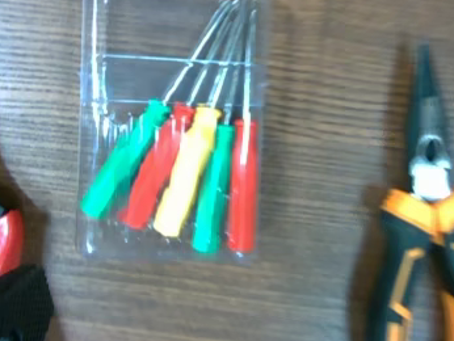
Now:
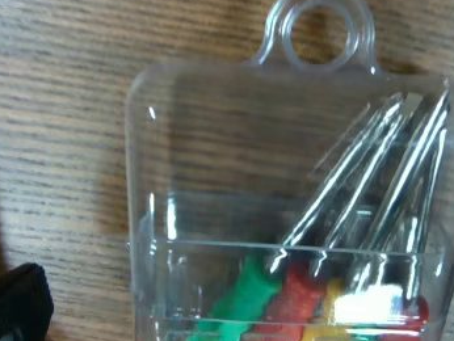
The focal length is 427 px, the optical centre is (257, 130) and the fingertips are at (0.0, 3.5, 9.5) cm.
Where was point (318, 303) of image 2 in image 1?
[191, 114]
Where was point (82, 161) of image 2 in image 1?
[49, 52]
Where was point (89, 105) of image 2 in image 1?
[56, 18]
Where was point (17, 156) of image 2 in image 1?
[9, 52]
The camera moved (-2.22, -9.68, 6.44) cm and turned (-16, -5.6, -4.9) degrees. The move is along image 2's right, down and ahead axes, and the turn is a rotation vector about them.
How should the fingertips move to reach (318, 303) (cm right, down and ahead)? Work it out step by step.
Match in image 1: (191, 114)
Lens distortion: small
With the camera's turn undone = (191, 114) rotated by (16, 5.6, 4.9) degrees = (238, -13)
Disparity in y = -13 - 303 = -316 px
Pixels from centre = -13 - 130 = -143 px
Depth = (focal length * move down - pixels from centre * move ahead) / disparity = (427 * (-9.68) - (-143) * 6.44) / (-316) = (-4133.36 - (-920.92)) / (-316) = -3212.44 / (-316) = 10.2 cm
Right of the camera = (x - centre x) * depth / focal length = (318 - 257) * 10.2 / 427 = 1.5 cm
Down from the camera = (y - centre y) * depth / focal length = (303 - 130) * 10.2 / 427 = 4.1 cm
Offset = (right, down, depth) - fingertips = (1.5, 4.1, 10.2) - (0.0, 3.5, 9.5) = (1.5, 0.6, 0.7) cm
If I closed now, would that point be between the fingertips? yes
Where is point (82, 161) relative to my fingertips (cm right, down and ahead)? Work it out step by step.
Match in image 1: (49, 52)
Lens distortion: small
With the camera's turn undone = (49, 52) rotated by (16, 5.6, 4.9) degrees = (94, -92)
Disparity in y = -92 - 161 = -253 px
Pixels from centre = -92 - 130 = -222 px
Depth = (focal length * move down - pixels from centre * move ahead) / disparity = (427 * (-9.68) - (-222) * 6.44) / (-253) = (-4133.36 - (-1429.68)) / (-253) = -2703.68 / (-253) = 10.7 cm
Right of the camera = (x - centre x) * depth / focal length = (82 - 257) * 10.7 / 427 = -4.4 cm
Down from the camera = (y - centre y) * depth / focal length = (161 - 130) * 10.7 / 427 = 0.8 cm
Offset = (right, down, depth) - fingertips = (-4.4, 0.8, 10.7) - (0.0, 3.5, 9.5) = (-4.4, -2.7, 1.2) cm
If I closed now, would that point be between the fingertips? no
